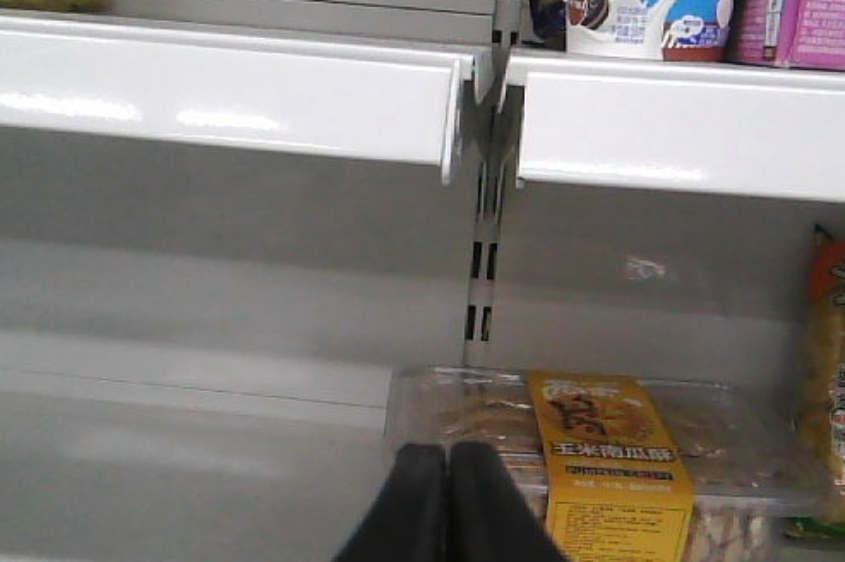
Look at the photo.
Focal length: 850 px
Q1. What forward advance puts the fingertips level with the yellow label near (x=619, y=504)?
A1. 26.1 cm

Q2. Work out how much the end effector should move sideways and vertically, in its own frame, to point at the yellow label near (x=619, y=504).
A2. 8.9 cm right, then 18.2 cm down

